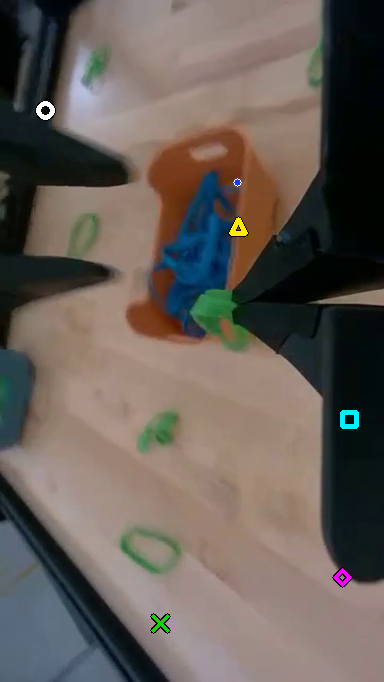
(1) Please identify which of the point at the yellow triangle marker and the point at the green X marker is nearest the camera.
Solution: the point at the yellow triangle marker
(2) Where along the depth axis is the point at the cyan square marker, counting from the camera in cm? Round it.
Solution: 3 cm
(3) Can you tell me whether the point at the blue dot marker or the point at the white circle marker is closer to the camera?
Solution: the point at the blue dot marker
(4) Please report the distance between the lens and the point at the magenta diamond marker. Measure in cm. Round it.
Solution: 22 cm
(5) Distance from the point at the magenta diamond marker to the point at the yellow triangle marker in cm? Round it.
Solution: 24 cm
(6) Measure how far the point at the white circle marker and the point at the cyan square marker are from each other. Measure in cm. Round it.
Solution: 67 cm
